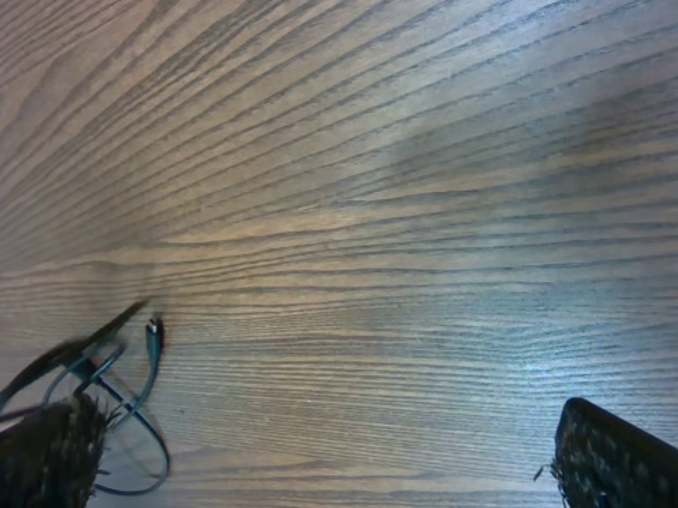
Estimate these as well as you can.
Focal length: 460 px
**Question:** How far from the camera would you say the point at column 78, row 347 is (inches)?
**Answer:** 14.6 inches.

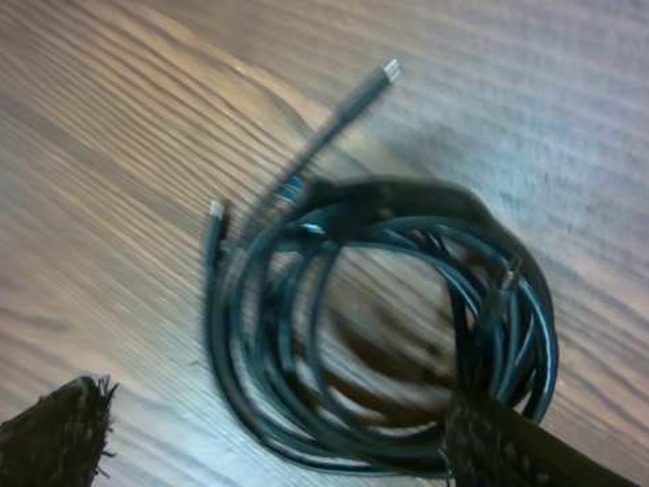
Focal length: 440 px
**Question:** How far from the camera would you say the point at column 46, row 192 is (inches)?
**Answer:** 8.6 inches.

